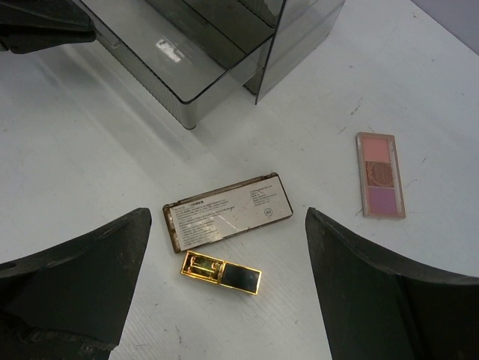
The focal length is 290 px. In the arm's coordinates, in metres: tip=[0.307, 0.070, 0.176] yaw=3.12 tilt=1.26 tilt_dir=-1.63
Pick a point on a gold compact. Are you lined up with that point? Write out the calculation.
Gold compact: pixel (200, 266)
Where the gripper would land, going straight down: (213, 256)
Gap right in the picture ≈ -0.013 m
Gap up in the picture ≈ -0.012 m
Picture right, in the arm's axes = (cos(yaw), sin(yaw)) = (cos(3.12), sin(3.12)) = (-1.000, 0.022)
Picture up, in the arm's axes = (-sin(yaw), cos(yaw)) = (-0.022, -1.000)
Move = gap right × picture right + gap up × picture up = -0.013 × (-1.000, 0.022) + (-0.012) × (-0.022, -1.000) = (0.013, 0.012) m
New position = tip + move = (0.307, 0.070) + (0.013, 0.012) = (0.320, 0.082) m
Length of the move = √(0.013² + 0.012²) = 0.018 m
Lined up (within 0.02 m)? 0.018 < 0.02, so yes
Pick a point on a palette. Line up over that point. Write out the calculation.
Palette: pixel (382, 190)
Where the gripper would land, going straight down: (213, 256)
Gap right in the picture ≈ 0.189 m
Gap up in the picture ≈ 0.077 m
Picture right, in the arm's axes = (cos(yaw), sin(yaw)) = (cos(3.12), sin(3.12)) = (-1.000, 0.022)
Picture up, in the arm's axes = (-sin(yaw), cos(yaw)) = (-0.022, -1.000)
Move = gap right × picture right + gap up × picture up = 0.189 × (-1.000, 0.022) + 0.077 × (-0.022, -1.000) = (-0.191, -0.073) m
New position = tip + move = (0.307, 0.070) + (-0.191, -0.073) = (0.116, -0.003) m
Length of the move = √((-0.191)² + (-0.073)²) = 0.204 m
Lined up before moving (within 0.02 m)? 0.204 ≥ 0.02, so no
